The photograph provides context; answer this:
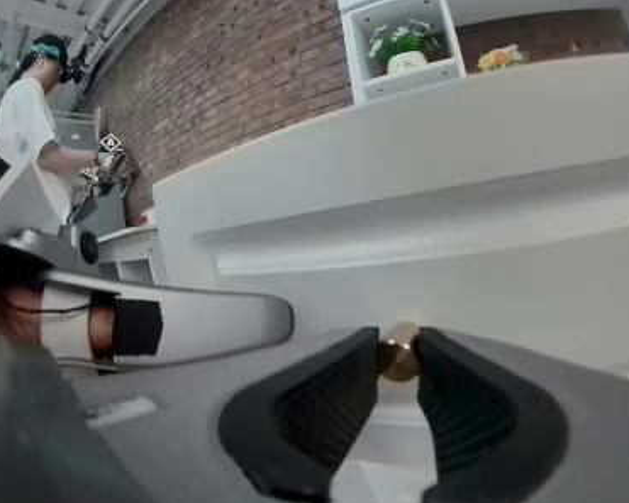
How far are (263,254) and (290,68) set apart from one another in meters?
1.174

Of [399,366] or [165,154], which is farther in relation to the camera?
[165,154]

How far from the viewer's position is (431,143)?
8.8 centimetres

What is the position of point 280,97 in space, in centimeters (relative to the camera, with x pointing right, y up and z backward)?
(-18.7, 67.6, -105.8)

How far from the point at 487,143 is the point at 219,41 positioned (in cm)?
171.0

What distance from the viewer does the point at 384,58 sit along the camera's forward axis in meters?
0.574

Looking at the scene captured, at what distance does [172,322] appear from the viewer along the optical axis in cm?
10.3

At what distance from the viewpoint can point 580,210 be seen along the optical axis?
0.071 metres

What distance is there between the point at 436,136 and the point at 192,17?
2.097 metres

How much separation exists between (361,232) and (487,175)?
0.062m

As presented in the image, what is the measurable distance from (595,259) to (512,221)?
0.043 meters

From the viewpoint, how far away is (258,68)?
109.1 centimetres

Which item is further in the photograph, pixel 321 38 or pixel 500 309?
pixel 321 38

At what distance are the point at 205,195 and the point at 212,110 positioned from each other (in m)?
1.425

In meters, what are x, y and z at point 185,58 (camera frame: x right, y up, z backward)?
(-0.905, 1.139, -1.368)

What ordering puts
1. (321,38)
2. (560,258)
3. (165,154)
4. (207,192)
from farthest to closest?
(165,154) > (321,38) > (207,192) > (560,258)

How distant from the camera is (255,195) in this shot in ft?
0.462

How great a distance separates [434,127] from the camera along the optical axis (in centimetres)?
8.3

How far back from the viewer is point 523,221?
0.274 ft

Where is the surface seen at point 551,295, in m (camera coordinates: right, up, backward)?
(0.098, -0.024, -0.080)

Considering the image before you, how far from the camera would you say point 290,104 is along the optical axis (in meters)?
1.038

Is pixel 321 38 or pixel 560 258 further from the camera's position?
pixel 321 38

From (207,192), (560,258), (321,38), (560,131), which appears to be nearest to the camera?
(560,131)
